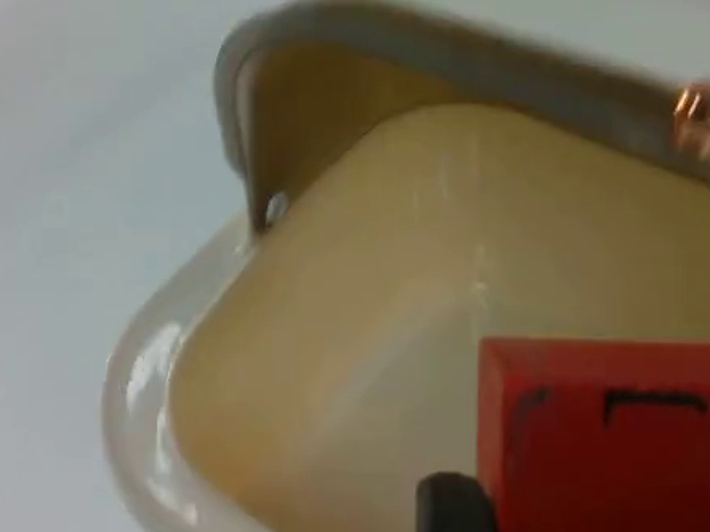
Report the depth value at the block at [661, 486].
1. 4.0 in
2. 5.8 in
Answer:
1.
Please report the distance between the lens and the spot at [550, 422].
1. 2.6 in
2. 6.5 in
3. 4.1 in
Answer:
3.
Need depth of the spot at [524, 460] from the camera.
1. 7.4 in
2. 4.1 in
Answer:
2.
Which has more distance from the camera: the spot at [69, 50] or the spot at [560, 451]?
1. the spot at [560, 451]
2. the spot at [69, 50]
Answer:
2.
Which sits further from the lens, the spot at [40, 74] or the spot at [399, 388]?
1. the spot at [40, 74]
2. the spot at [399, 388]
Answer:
1.
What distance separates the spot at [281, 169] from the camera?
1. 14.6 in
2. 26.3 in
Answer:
1.
